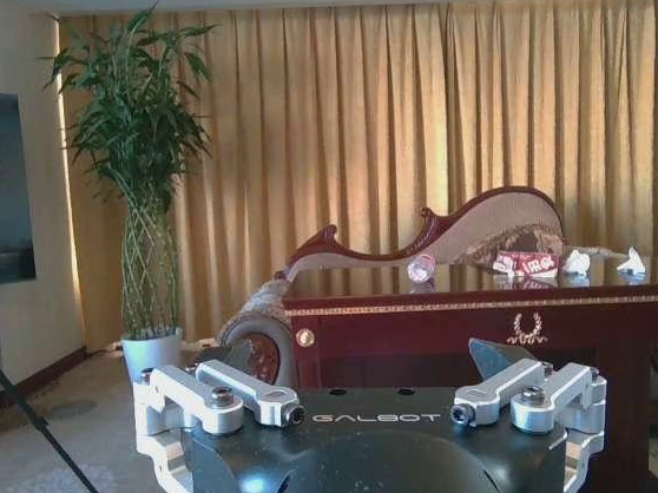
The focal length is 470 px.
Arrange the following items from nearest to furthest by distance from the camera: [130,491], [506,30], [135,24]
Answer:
[130,491] < [135,24] < [506,30]

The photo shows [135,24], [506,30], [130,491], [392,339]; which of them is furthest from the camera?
[506,30]

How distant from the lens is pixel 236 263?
130.05 inches

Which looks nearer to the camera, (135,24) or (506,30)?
(135,24)

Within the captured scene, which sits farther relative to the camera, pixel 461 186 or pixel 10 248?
pixel 461 186

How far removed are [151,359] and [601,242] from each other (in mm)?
3026

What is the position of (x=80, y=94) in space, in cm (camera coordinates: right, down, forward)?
(-167.4, -102.4, 313.5)

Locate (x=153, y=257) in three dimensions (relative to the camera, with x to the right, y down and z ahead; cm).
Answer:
(-97.7, 6.2, 261.2)

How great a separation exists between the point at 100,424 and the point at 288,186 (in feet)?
5.914

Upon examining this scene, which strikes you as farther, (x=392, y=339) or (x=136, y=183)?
(x=136, y=183)

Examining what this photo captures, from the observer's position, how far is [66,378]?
2.976m

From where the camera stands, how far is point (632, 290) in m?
1.101

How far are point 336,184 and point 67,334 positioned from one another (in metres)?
2.085

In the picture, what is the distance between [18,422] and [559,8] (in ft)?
13.559

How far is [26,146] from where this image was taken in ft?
9.202

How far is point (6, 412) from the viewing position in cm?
251.9

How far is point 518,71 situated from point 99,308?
3372mm

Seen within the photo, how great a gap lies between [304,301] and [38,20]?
297.7 centimetres

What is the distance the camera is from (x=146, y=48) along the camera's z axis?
2.842 meters

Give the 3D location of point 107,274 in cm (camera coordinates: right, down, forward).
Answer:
(-155.3, 19.4, 328.9)

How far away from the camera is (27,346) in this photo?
9.051 feet

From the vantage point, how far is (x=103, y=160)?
2.444 metres

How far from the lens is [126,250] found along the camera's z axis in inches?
100.02
